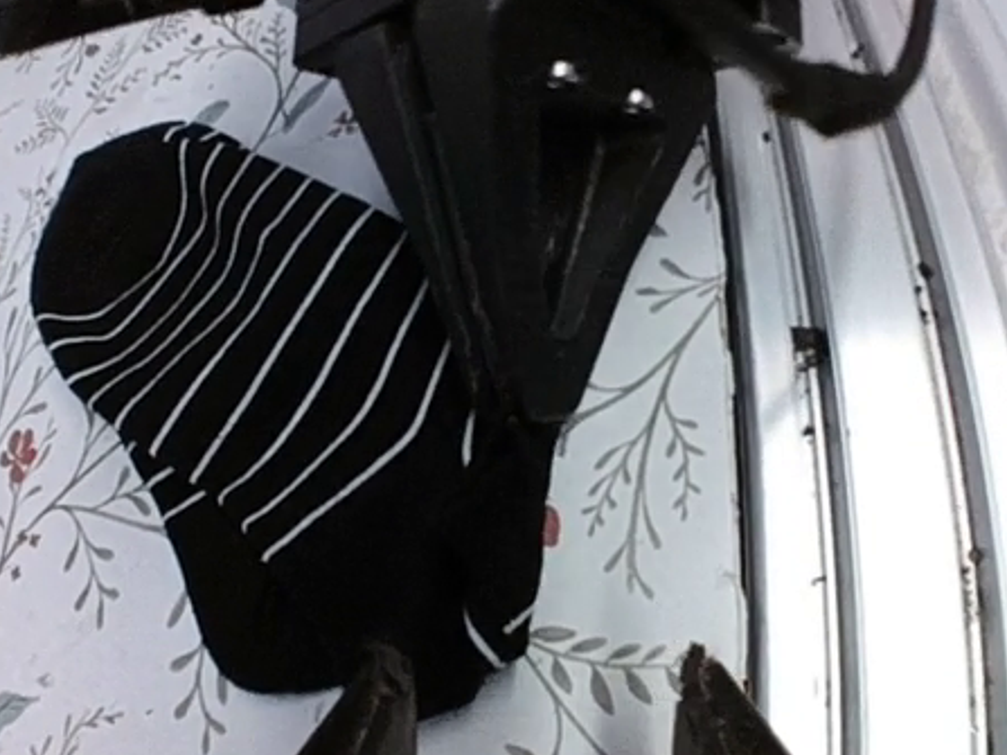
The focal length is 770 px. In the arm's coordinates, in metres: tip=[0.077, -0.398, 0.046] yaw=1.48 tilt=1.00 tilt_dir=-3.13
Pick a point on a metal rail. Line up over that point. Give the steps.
Metal rail: at (954, 454)
Spot straight below the gripper: (580, 703)
Error right in the image ≈ 0.077 m
Error up in the image ≈ 0.042 m
Image right, in the arm's axes = (cos(yaw), sin(yaw)) = (cos(1.48), sin(1.48)) = (0.091, 0.996)
Image up, in the arm's axes = (-sin(yaw), cos(yaw)) = (-0.996, 0.091)
Move = error right * image right + error up * image up = 0.077 * (0.091, 0.996) + 0.042 * (-0.996, 0.091) = (-0.035, 0.081) m
Goal = tip + move = (0.077, -0.398) + (-0.035, 0.081) = (0.042, -0.317) m
Length of the move = sqrt((-0.035)^2 + 0.081^2) = 0.088 m
Lined up before moving (within 0.02 m)? 0.088 >= 0.02, so no
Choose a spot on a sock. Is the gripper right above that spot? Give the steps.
Sock: at (244, 404)
Spot straight below the gripper: (580, 703)
Error right in the image ≈ -0.074 m
Error up in the image ≈ 0.063 m
Image right, in the arm's axes = (cos(yaw), sin(yaw)) = (cos(1.48), sin(1.48)) = (0.091, 0.996)
Image up, in the arm's axes = (-sin(yaw), cos(yaw)) = (-0.996, 0.091)
Move = error right * image right + error up * image up = -0.074 * (0.091, 0.996) + 0.063 * (-0.996, 0.091) = (-0.069, -0.068) m
Goal = tip + move = (0.077, -0.398) + (-0.069, -0.068) = (0.008, -0.466) m
Length of the move = sqrt((-0.069)^2 + (-0.068)^2) = 0.097 m
Lined up (within 0.02 m)? 0.097 >= 0.02, so no
